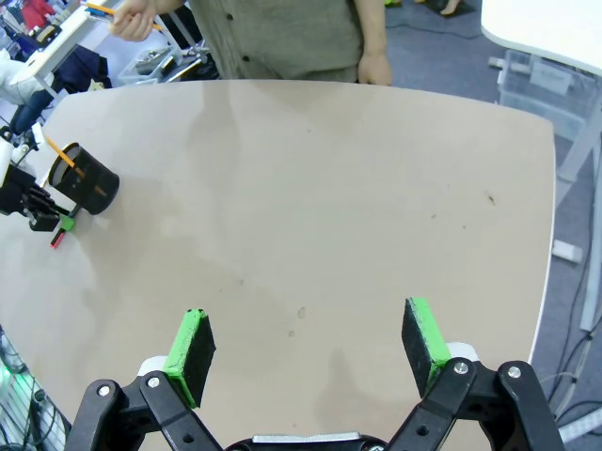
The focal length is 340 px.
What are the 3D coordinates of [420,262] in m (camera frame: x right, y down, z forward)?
(0.116, 0.029, 0.317)

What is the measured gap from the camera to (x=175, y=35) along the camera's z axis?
2.104 meters

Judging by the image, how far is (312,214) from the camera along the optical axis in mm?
374

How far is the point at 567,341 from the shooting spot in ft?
2.891

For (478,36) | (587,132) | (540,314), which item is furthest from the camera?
(478,36)

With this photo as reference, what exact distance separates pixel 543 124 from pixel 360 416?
1.291 ft

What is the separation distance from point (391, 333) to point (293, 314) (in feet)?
0.321

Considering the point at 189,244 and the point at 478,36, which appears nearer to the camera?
the point at 189,244

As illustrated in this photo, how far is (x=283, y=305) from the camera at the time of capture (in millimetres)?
340

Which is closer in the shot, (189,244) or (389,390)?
(389,390)

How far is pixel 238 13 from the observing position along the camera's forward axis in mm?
489

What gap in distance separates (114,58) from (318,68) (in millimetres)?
3348

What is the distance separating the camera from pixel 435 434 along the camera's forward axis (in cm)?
7.2

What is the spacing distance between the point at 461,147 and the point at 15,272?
0.816 meters

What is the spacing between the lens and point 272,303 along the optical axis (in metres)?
0.344

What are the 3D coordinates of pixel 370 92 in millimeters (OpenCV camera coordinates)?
(92, -189, 425)

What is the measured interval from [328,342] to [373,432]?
3.82 inches

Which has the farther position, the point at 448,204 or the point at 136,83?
the point at 136,83

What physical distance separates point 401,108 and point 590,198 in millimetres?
1244

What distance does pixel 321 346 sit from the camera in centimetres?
31.2

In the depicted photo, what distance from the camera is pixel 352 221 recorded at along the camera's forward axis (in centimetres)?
35.7

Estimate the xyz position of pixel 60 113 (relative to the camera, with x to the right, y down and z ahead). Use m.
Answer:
(-0.689, -0.344, 0.759)

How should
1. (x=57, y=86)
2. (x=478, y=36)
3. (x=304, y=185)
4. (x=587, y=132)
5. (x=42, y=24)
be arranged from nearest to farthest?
(x=304, y=185), (x=587, y=132), (x=478, y=36), (x=57, y=86), (x=42, y=24)
